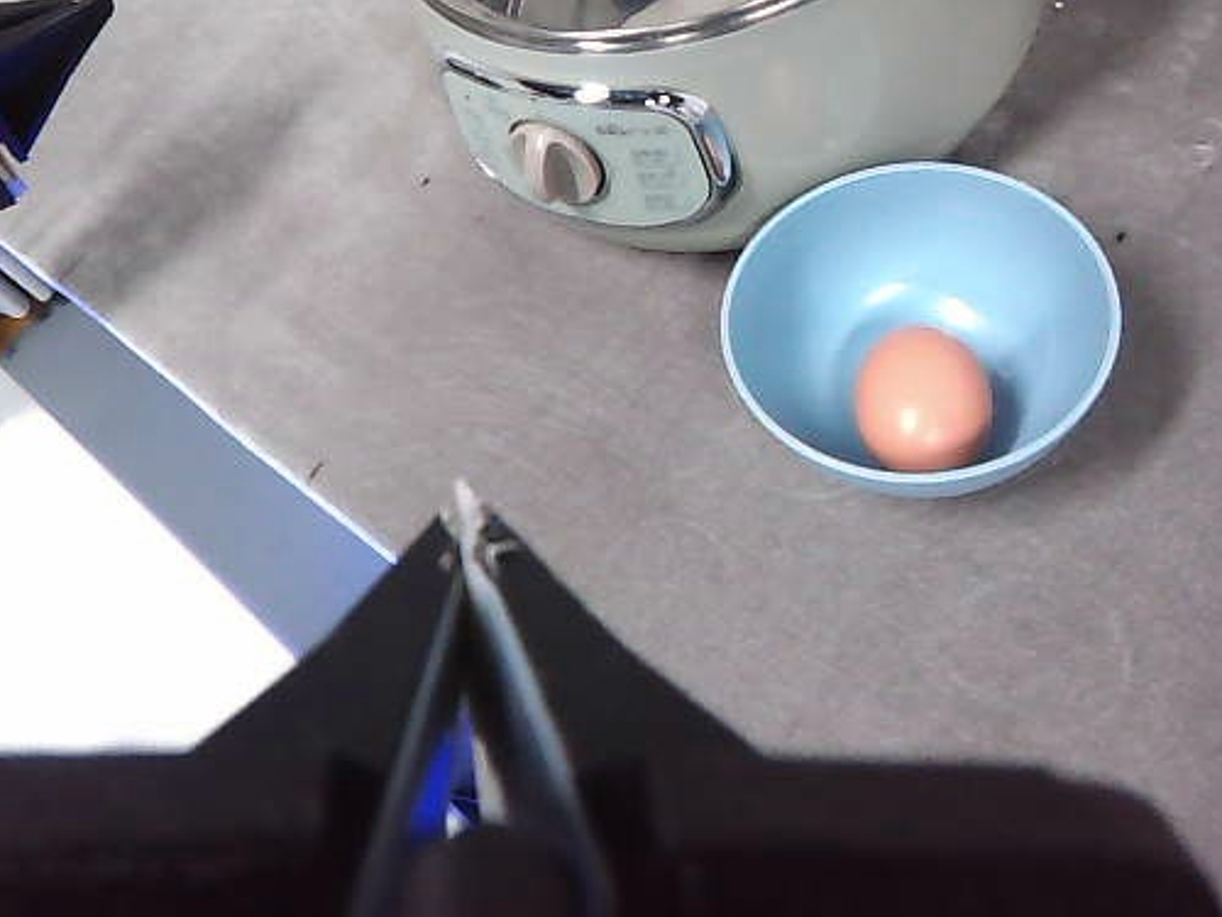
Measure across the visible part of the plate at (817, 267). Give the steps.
Physical size: about 11.9 cm
Edge pixels: (739, 257), (1100, 393)
Size in pixels = sqrt((1100 - 739)^2 + (393 - 257)^2) = 386 px
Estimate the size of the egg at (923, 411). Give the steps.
Physical size: about 5.1 cm
Edge pixels: (923, 326), (923, 470)
Size in pixels = 470 - 326 = 144 px
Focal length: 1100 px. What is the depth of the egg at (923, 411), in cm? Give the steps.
Distance = focal length * physical size / size in pixels = 1100 * 5.1 / 144 = 39.0 cm
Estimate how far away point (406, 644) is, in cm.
9.6
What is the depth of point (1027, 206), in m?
0.37
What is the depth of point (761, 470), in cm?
40.9
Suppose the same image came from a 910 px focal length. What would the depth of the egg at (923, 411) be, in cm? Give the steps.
Distance = focal length * physical size / size in pixels = 910 * 5.1 / 144 = 32.2 cm
